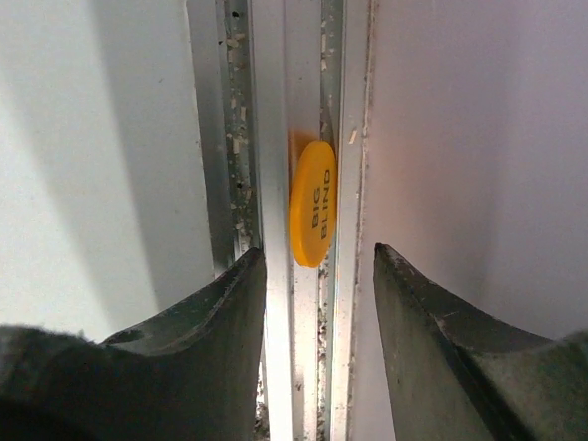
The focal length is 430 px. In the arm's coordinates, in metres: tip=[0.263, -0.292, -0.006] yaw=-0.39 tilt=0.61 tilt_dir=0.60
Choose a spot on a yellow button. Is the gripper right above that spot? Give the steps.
Yellow button: at (310, 197)
Where the gripper would land: (312, 243)
Offset right in the image ≈ 0.001 m
Offset up in the image ≈ 0.017 m
Image right, in the arm's axes = (cos(yaw), sin(yaw)) = (cos(-0.39), sin(-0.39)) = (0.925, -0.380)
Image up, in the arm's axes = (-sin(yaw), cos(yaw)) = (0.380, 0.925)
Move = offset right * image right + offset up * image up = 0.001 * (0.925, -0.380) + 0.017 * (0.380, 0.925) = (0.007, 0.015) m
Target = tip + move = (0.263, -0.292) + (0.007, 0.015) = (0.270, -0.277) m
Distance to move = sqrt(0.007^2 + 0.015^2) = 0.017 m
Lined up (within 0.02 m)? 0.017 < 0.02, so yes
